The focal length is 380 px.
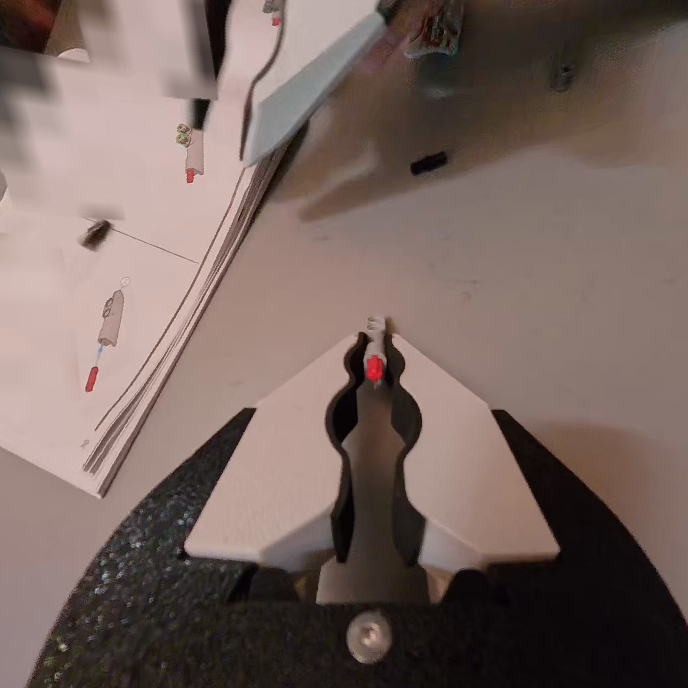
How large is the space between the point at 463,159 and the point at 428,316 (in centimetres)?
8.0

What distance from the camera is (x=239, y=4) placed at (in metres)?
0.220

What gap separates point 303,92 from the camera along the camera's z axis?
0.427 ft

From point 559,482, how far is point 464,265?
0.357ft

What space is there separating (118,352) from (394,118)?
0.169 m

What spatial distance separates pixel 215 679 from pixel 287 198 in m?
0.182

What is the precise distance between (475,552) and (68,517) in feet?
0.545

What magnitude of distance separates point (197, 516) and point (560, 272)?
15.6 centimetres

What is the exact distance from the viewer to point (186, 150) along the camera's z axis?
190 millimetres

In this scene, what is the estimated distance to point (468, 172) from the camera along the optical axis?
0.176 m

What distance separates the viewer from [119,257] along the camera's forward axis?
18.9cm

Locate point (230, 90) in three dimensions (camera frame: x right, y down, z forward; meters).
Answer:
(-0.055, -0.126, 0.209)

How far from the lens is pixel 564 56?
0.616 ft

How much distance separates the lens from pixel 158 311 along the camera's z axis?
177mm

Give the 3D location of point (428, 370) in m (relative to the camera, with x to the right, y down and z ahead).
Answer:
(0.026, 0.009, 0.109)

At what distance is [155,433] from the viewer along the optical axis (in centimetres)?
16.0

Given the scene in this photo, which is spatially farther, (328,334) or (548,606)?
(328,334)

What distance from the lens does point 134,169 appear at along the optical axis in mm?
195

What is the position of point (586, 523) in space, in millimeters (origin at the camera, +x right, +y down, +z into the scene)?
(45, 33, 63)
